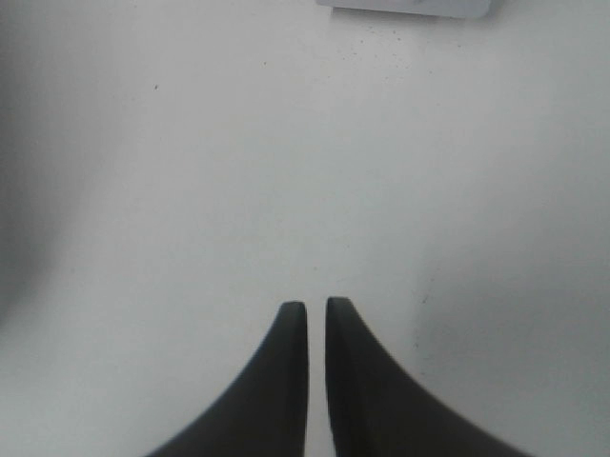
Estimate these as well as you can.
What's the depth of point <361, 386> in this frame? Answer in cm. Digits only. 7.9
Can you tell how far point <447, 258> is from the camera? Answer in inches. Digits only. 9.3
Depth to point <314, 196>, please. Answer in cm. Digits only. 25.4
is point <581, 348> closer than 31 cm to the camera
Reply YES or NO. YES
